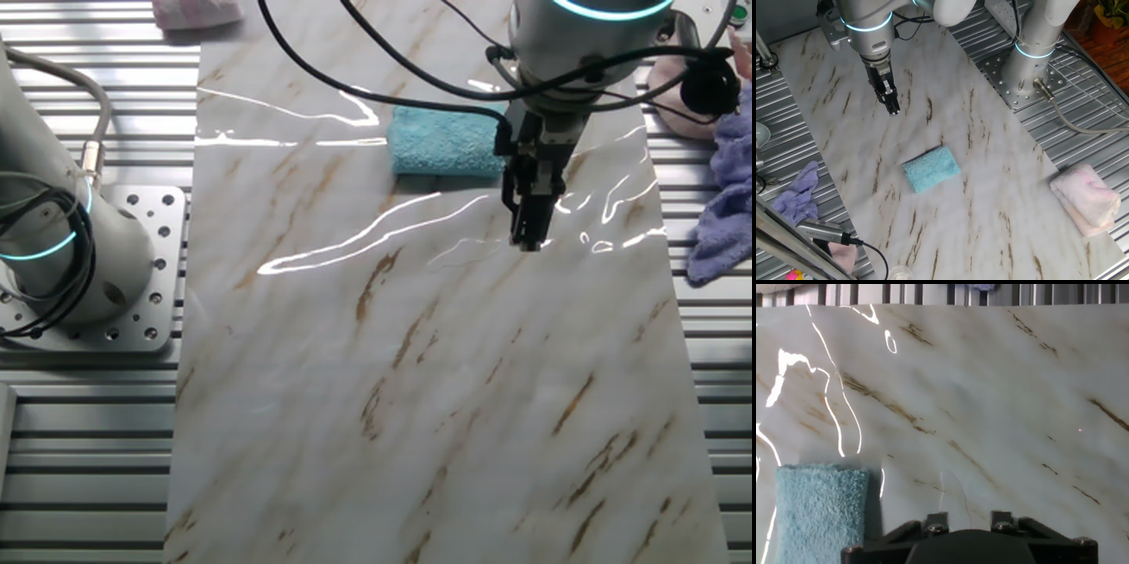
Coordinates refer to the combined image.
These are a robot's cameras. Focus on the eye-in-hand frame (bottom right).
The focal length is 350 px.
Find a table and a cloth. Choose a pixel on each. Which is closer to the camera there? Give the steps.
Table: pixel (1036, 401), depth ≈ 42.0 cm
Cloth: pixel (817, 513), depth ≈ 38.0 cm
Compare the depths: 38.0 < 42.0
Closer: cloth
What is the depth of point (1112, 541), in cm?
41.5
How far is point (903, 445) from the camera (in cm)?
42.0
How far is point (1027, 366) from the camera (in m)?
0.421
